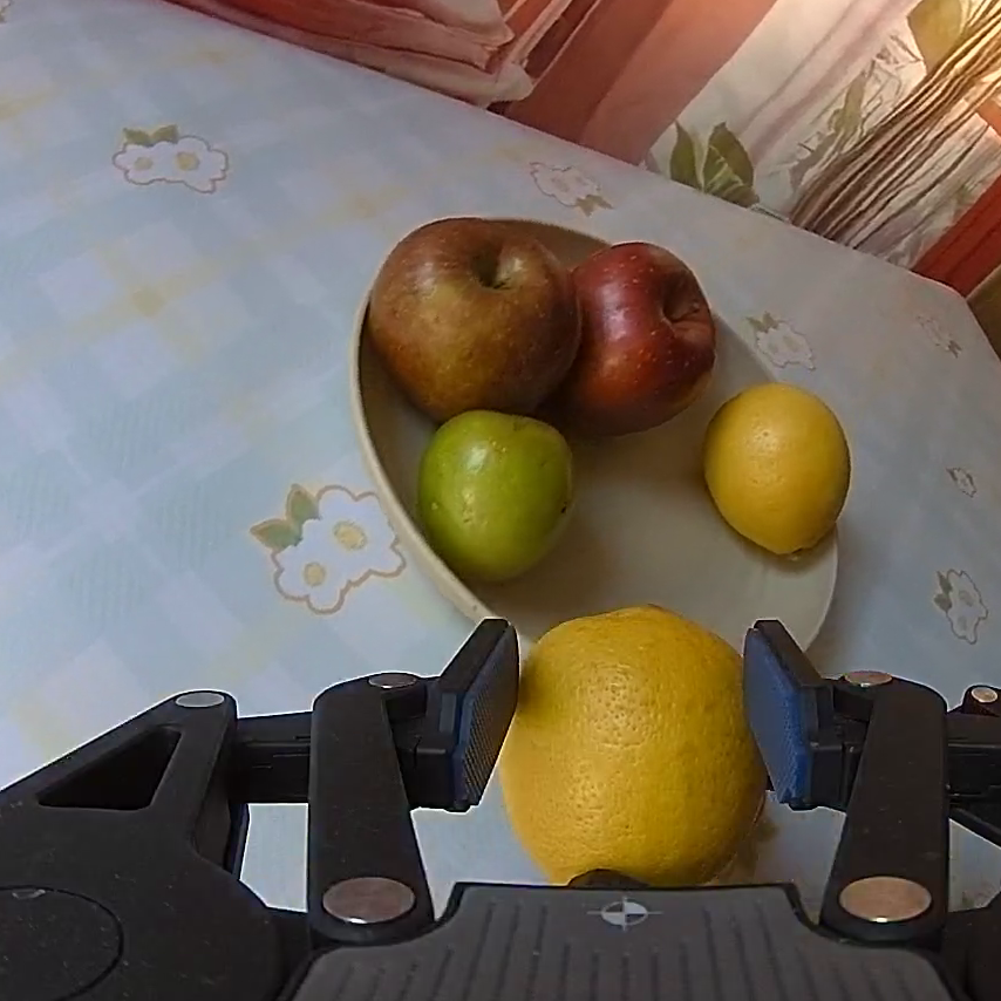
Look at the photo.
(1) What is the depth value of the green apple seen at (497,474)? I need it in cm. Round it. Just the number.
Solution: 23
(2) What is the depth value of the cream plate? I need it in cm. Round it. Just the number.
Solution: 31
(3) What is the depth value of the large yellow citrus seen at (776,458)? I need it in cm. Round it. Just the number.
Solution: 31
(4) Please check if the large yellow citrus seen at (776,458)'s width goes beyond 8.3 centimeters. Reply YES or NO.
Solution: NO.
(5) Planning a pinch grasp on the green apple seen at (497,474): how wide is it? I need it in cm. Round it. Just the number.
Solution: 4
